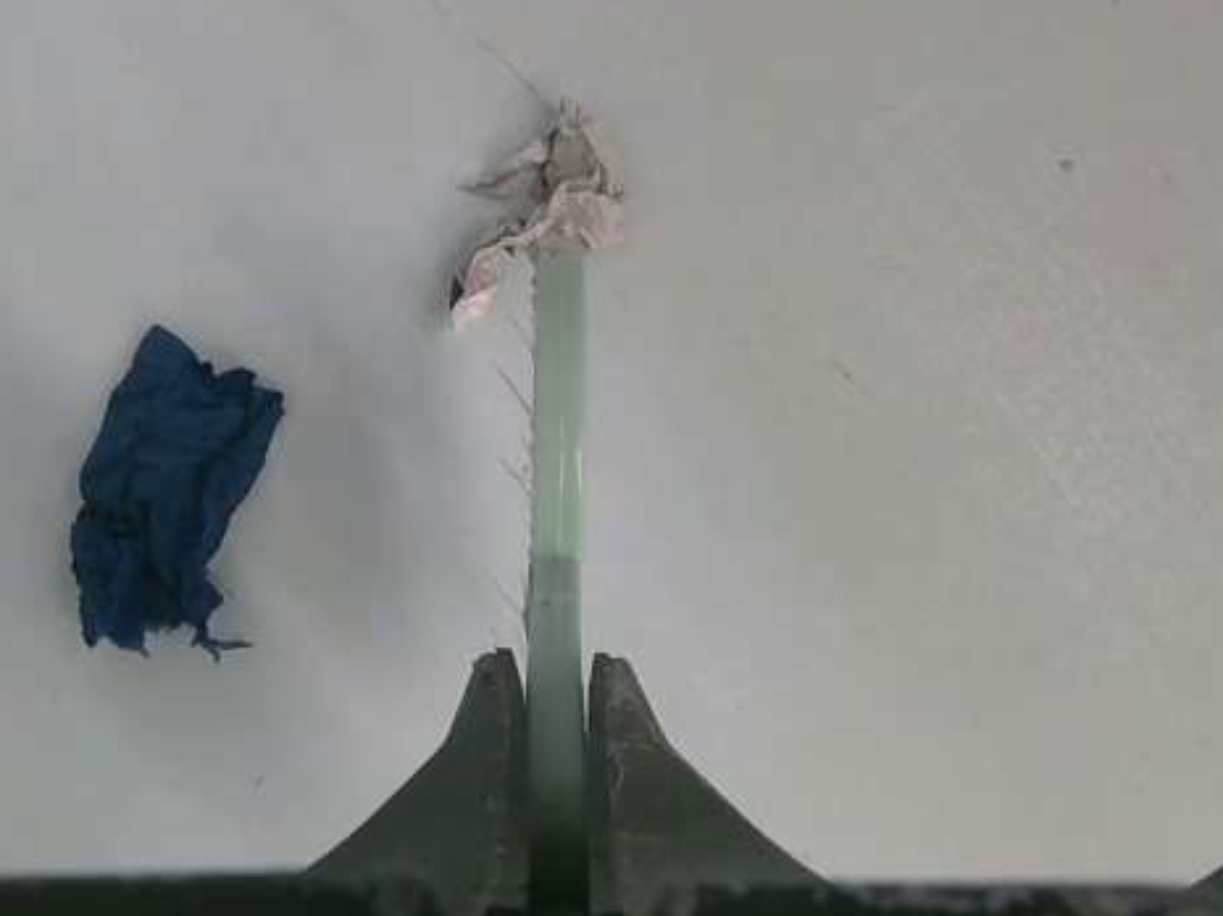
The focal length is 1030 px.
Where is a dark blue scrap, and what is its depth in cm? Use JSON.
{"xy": [174, 461], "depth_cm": 36.5}
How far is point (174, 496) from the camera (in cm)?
36.6
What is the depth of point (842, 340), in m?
0.366
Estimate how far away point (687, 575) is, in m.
0.377
